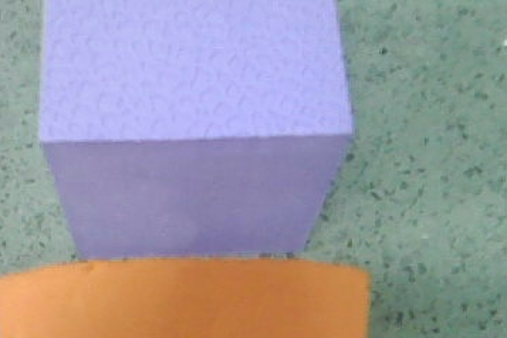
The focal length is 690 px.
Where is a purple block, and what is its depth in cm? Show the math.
Location: (196, 117)
Edge pixels: (41, 105), (350, 105)
Size in pixels = 350 - 41 = 309 px
Real size ≈ 5.9 cm
Distance from the camera = focal length × real size / size in pixels = 690 × 5.9 / 309 = 13.2 cm
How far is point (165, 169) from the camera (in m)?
0.14
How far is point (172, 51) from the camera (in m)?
0.14
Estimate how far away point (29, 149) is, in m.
0.20
